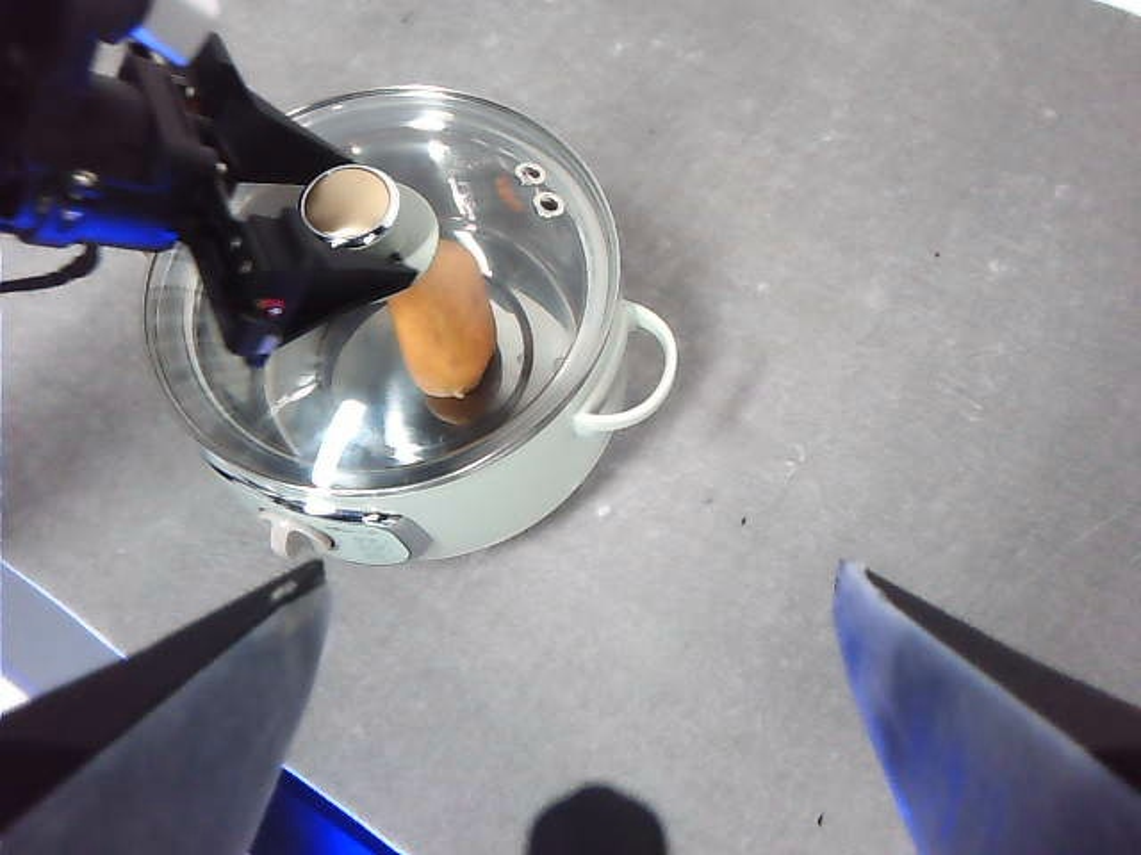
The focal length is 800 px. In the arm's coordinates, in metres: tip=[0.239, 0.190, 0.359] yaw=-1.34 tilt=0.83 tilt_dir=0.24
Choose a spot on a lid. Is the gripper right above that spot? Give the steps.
Lid: at (519, 268)
Spot straight below the gripper: (581, 749)
Error right in the image ≈ -0.039 m
Error up in the image ≈ 0.261 m
Image right, in the arm's axes = (cos(yaw), sin(yaw)) = (cos(-1.34), sin(-1.34)) = (0.229, -0.973)
Image up, in the arm's axes = (-sin(yaw), cos(yaw)) = (0.973, 0.229)
Move = error right × image right + error up × image up = -0.039 × (0.229, -0.973) + 0.261 × (0.973, 0.229) = (0.245, 0.098) m
Target = tip + move = (0.239, 0.190) + (0.245, 0.098) = (0.484, 0.288) m
Length of the move = √(0.245² + 0.098²) = 0.264 m
Lined up (within 0.02 m)? 0.264 ≥ 0.02, so no
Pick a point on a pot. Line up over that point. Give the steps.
Pot: at (519, 499)
Spot straight below the gripper: (581, 749)
Error right in the image ≈ -0.034 m
Error up in the image ≈ 0.115 m
Image right, in the arm's axes = (cos(yaw), sin(yaw)) = (cos(-1.34), sin(-1.34)) = (0.229, -0.973)
Image up, in the arm's axes = (-sin(yaw), cos(yaw)) = (0.973, 0.229)
Move = error right × image right + error up × image up = -0.034 × (0.229, -0.973) + 0.115 × (0.973, 0.229) = (0.104, 0.059) m
Target = tip + move = (0.239, 0.190) + (0.104, 0.059) = (0.343, 0.249) m
Length of the move = √(0.104² + 0.059²) = 0.120 m
Lined up already (within 0.02 m)? 0.120 ≥ 0.02, so no
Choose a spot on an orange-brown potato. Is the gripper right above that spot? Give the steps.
Orange-brown potato: at (446, 328)
Spot straight below the gripper: (581, 749)
Error right in the image ≈ -0.074 m
Error up in the image ≈ 0.199 m
Image right, in the arm's axes = (cos(yaw), sin(yaw)) = (cos(-1.34), sin(-1.34)) = (0.229, -0.973)
Image up, in the arm's axes = (-sin(yaw), cos(yaw)) = (0.973, 0.229)
Move = error right × image right + error up × image up = -0.074 × (0.229, -0.973) + 0.199 × (0.973, 0.229) = (0.177, 0.118) m
Target = tip + move = (0.239, 0.190) + (0.177, 0.118) = (0.416, 0.308) m
Length of the move = √(0.177² + 0.118²) = 0.213 m
Lined up (within 0.02 m)? 0.213 ≥ 0.02, so no
